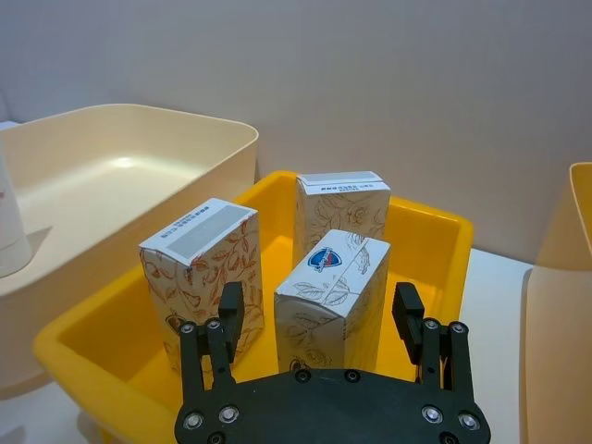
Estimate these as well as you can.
Q: Does pixel column 107, row 92 appear closer to the camera than the blue-logo carton at column 333, row 288 in this picture?
A: No
B: Yes
A: A
Q: how far is it the blue-logo carton at column 333, row 288 to pixel column 458, row 37
A: 42.1 centimeters
B: 67.0 centimeters
C: 26.4 centimeters
A: C
Q: Depth comparison between pixel column 404, row 236 and pixel column 376, row 166: which is farther?
A: pixel column 404, row 236
B: pixel column 376, row 166
A: B
